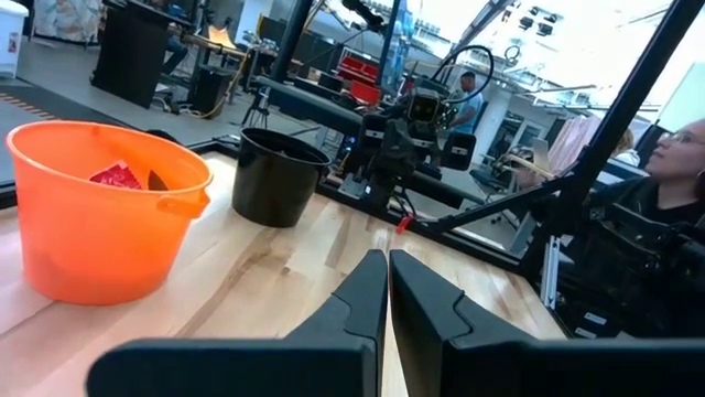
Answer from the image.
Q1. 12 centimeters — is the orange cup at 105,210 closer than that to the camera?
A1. No

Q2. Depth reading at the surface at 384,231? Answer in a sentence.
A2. Measured from the camera, the surface at 384,231 is 70.7 centimeters away.

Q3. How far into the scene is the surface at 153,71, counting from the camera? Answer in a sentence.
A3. From where the picture was taken, the surface at 153,71 is about 388.7 centimeters away.

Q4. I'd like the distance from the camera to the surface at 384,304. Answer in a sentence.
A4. From the viewpoint of this photo, the surface at 384,304 is 7.2 centimeters away.

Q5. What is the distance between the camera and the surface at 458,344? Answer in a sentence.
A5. Measured from the camera, the surface at 458,344 is 5.6 centimeters away.

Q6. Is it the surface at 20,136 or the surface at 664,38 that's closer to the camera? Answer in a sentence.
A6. Of the surface at 20,136 and the surface at 664,38, the shallower in depth is the surface at 20,136.

